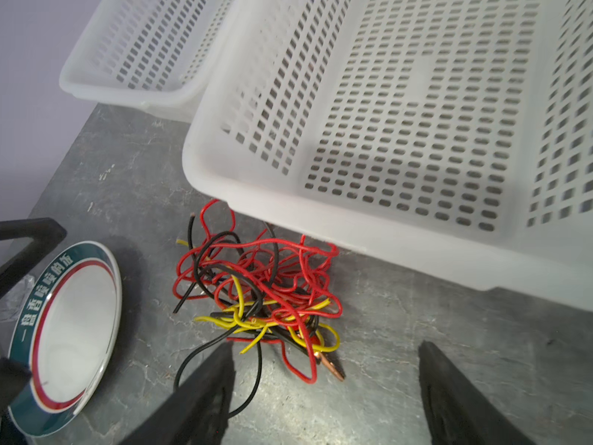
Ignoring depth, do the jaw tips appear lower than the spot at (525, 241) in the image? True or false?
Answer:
True
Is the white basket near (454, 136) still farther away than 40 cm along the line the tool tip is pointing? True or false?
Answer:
False
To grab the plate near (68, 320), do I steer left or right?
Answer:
Left
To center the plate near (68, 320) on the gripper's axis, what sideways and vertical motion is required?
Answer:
Left by 13.1 in and down by 6.9 in
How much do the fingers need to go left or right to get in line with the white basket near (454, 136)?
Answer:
Right by 4.5 in
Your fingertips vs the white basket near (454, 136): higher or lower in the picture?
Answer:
Lower
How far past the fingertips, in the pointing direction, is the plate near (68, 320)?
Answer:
6.8 in
